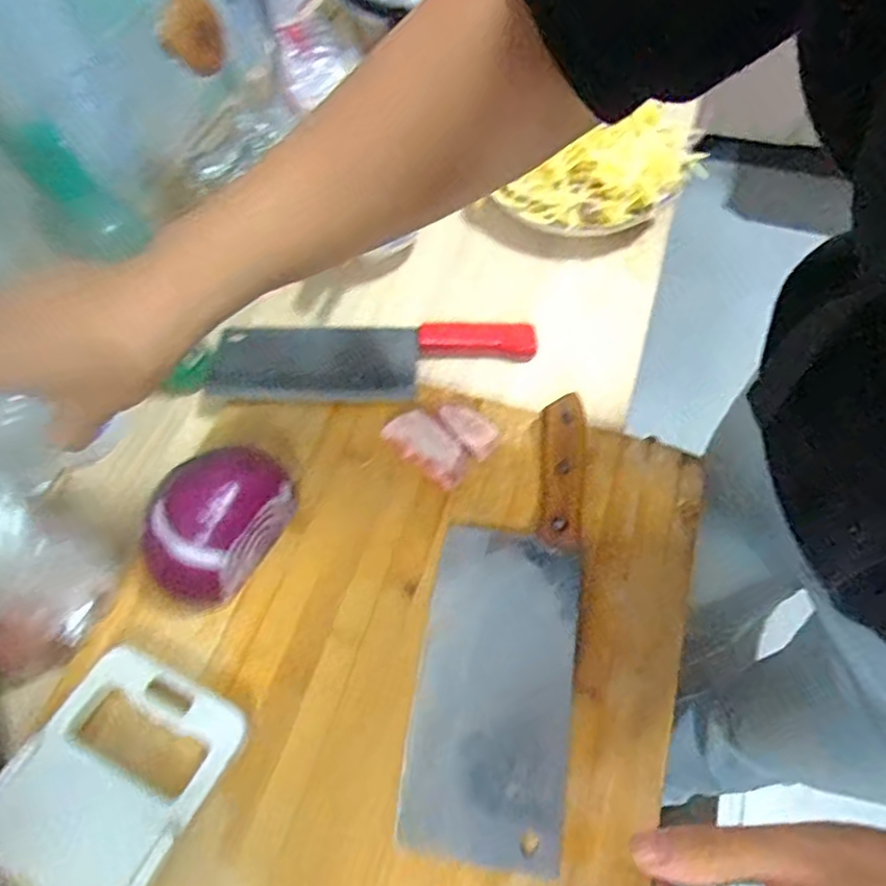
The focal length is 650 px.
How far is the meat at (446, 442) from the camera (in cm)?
47.5
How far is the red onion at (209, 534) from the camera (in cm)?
42.3
